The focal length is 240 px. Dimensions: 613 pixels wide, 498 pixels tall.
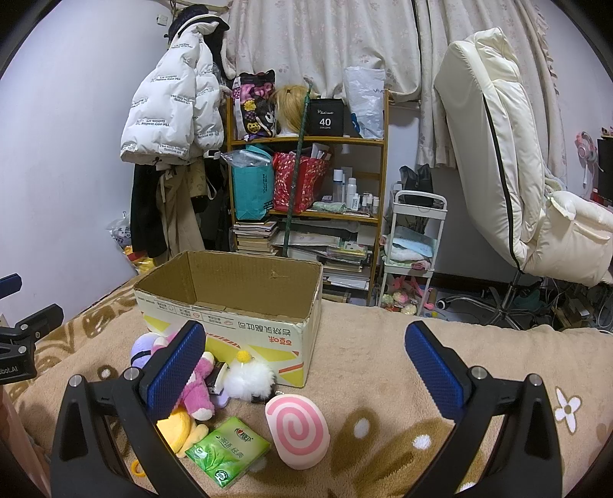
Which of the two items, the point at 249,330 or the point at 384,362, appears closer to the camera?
the point at 249,330

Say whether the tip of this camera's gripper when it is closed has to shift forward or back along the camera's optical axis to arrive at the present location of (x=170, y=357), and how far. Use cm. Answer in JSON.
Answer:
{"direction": "back", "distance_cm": 5.7}

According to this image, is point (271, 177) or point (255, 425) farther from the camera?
point (271, 177)

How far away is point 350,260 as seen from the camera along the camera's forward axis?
3.467 feet

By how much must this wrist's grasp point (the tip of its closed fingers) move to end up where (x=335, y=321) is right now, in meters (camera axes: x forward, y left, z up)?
(0.268, -0.050, -0.081)

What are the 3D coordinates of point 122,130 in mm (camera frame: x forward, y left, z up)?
(848, 979, 660)

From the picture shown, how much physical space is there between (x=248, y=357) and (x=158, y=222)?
3.282 feet

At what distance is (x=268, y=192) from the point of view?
99.5 centimetres

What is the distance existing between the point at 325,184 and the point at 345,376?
99.2 cm

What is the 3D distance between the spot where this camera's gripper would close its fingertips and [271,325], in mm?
113

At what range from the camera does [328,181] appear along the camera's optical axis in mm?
1128

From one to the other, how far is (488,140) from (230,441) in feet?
2.680

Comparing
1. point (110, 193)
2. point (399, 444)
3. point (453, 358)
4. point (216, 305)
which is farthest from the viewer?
point (110, 193)

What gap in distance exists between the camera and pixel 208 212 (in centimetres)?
114.6

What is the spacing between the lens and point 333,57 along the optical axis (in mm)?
789

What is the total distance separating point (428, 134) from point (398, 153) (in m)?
0.203

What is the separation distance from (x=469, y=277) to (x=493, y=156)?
0.907m

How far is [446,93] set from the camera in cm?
65.1

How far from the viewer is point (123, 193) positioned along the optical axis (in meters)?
0.951

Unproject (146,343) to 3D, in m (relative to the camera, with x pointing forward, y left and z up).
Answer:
(0.251, 0.216, -0.121)

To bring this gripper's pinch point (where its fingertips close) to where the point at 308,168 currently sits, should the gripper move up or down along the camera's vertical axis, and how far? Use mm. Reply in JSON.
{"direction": "up", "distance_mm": 387}

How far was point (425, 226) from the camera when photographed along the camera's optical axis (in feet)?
3.200

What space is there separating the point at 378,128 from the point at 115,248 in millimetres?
1394

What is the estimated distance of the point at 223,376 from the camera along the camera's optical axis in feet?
0.807

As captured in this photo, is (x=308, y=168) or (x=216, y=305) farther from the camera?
(x=308, y=168)

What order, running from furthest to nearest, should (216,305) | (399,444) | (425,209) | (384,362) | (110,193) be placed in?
(110,193)
(425,209)
(216,305)
(384,362)
(399,444)

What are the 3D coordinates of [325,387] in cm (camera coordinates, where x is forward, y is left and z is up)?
(27.1, -2.6, -17.2)
